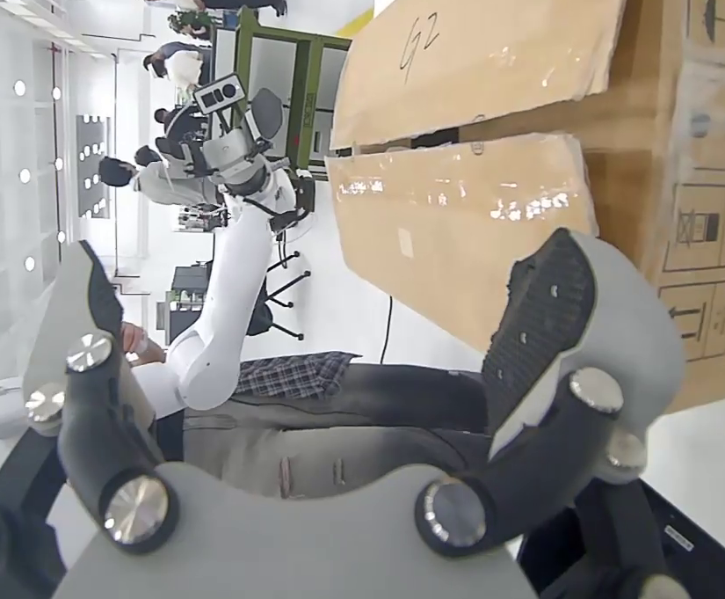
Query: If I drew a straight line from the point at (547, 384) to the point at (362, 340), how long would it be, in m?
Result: Approximately 2.27 m.
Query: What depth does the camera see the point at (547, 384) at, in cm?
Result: About 8 cm.
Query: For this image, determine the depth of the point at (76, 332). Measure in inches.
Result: About 3 in.
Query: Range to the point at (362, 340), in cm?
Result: Estimated at 233 cm.
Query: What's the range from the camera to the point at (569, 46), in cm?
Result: The depth is 15 cm.
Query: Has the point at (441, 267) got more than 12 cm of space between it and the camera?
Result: Yes.
